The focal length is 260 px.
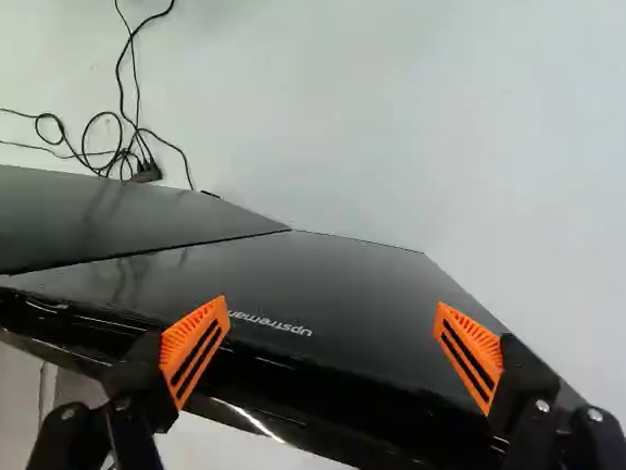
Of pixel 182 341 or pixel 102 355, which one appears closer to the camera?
pixel 182 341

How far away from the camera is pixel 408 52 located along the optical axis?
827 mm

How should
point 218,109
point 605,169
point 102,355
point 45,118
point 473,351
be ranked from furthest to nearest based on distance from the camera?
point 45,118, point 218,109, point 605,169, point 102,355, point 473,351

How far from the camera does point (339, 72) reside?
0.893 meters

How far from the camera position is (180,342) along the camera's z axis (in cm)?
13.4

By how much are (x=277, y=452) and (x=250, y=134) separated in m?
1.288

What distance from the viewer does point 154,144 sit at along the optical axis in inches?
44.02

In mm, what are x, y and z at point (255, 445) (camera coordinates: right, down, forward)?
(-245, 905, 1071)

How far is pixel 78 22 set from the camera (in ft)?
3.883

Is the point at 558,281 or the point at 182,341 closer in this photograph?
the point at 182,341

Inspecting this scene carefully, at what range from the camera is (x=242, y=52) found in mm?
984

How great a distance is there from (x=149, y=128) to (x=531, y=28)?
1362mm

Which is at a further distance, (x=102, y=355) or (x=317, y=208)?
(x=317, y=208)

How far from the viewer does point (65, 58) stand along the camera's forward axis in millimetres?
1218

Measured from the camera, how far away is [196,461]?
1159 millimetres

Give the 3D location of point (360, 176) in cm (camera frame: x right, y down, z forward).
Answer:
(16.6, -19.9, 89.8)

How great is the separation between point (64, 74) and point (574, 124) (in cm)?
195.7

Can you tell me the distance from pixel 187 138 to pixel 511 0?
116.1cm

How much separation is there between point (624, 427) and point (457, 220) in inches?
35.18

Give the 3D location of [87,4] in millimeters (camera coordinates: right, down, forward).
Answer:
(-938, -959, 1164)

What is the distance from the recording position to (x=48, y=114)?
1.275 metres

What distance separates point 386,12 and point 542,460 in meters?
1.098

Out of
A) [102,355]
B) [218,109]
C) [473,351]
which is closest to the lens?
[473,351]
